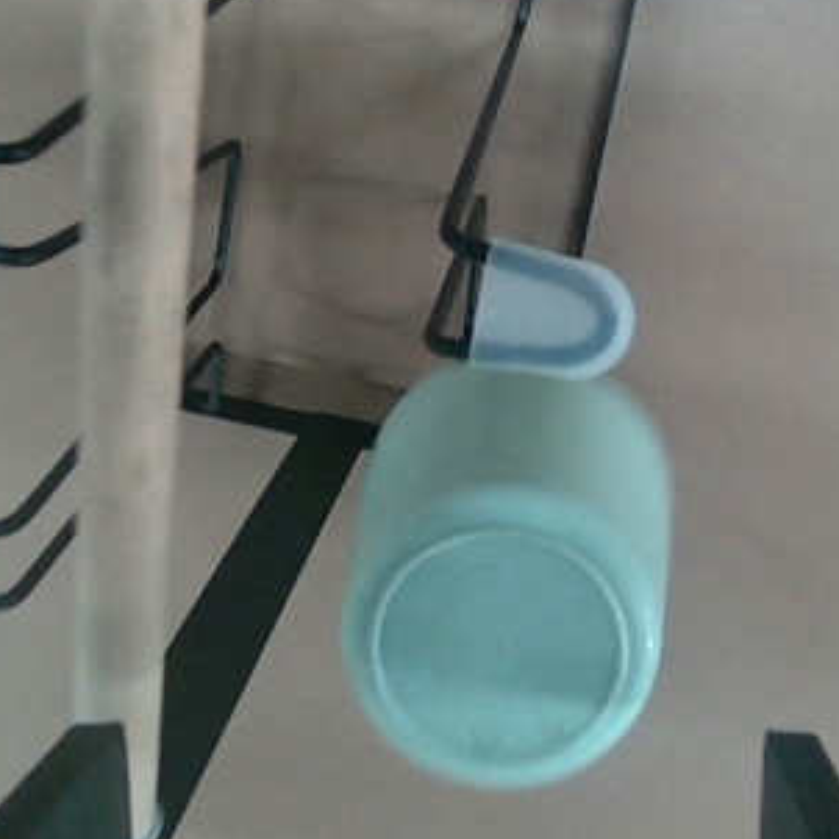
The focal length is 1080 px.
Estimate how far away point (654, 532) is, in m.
0.218
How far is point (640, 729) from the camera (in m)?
0.389
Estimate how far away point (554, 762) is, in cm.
20.3
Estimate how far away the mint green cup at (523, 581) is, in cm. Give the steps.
Physical span ≈ 5.9 cm
Endpoints: (355, 564), (664, 596)
Span in pixels = √((664 - 355)² + (596 - 564)²) = 311 px
Depth = focal length × physical span / span in pixels = 1080 × 5.9 / 311 = 20.5 cm
